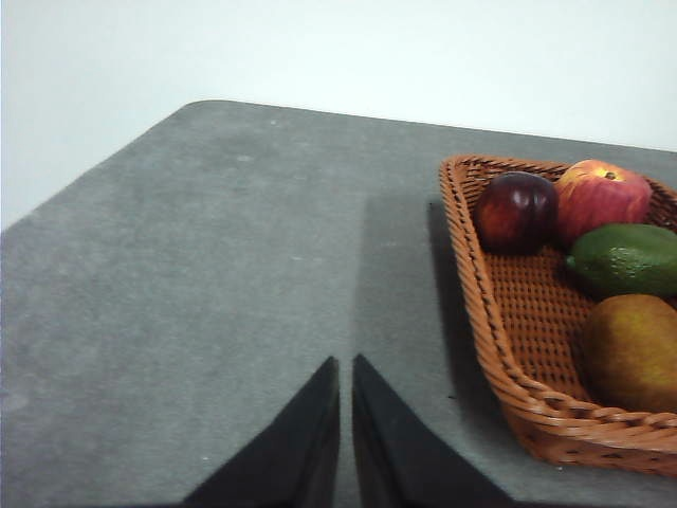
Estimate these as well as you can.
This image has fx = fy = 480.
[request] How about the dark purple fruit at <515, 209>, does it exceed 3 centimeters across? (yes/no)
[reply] Yes.
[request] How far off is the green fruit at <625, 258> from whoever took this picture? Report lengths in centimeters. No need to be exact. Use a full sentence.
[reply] The green fruit at <625, 258> is at a depth of 32 centimeters.
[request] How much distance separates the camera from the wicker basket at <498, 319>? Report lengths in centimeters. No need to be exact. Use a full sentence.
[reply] The wicker basket at <498, 319> appears at a camera distance of 24 centimeters.
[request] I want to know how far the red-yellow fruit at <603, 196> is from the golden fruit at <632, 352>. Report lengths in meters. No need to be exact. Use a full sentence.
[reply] Between the red-yellow fruit at <603, 196> and the golden fruit at <632, 352>, the distance is 0.15 meters.
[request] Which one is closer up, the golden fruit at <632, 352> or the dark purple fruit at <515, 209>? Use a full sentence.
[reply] In the comparison between the golden fruit at <632, 352> and the dark purple fruit at <515, 209>, the closer to the camera is the golden fruit.
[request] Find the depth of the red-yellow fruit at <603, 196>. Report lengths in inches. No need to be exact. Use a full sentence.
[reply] The red-yellow fruit at <603, 196> lies at roughly 14 inches from the camera.
